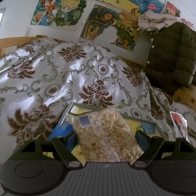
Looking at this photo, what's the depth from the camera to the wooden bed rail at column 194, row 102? 48.9 centimetres
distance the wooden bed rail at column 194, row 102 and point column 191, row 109 5.5 centimetres
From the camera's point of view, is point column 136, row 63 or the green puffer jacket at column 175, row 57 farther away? Point column 136, row 63
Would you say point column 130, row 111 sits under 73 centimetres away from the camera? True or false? True
